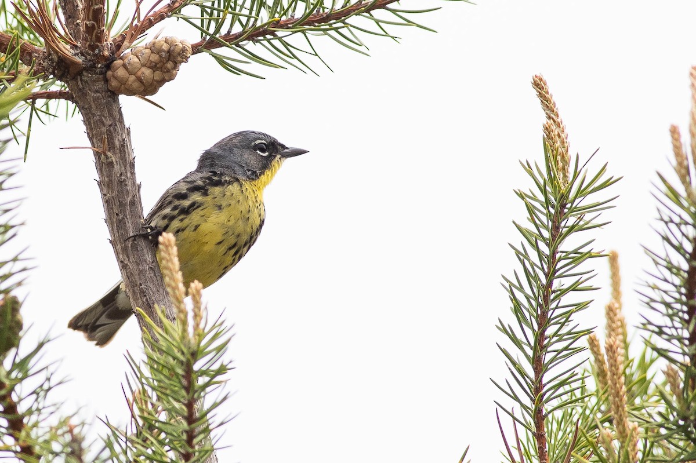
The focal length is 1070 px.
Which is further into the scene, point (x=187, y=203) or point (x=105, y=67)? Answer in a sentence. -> Point (x=187, y=203) lies farther out.
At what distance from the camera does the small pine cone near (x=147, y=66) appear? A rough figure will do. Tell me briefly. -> Looks like 17 inches.
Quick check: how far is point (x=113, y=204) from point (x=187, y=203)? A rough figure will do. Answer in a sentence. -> It's about 6 inches.
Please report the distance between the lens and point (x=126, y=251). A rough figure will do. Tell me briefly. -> Approximately 18 inches.
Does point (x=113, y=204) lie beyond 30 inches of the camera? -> no
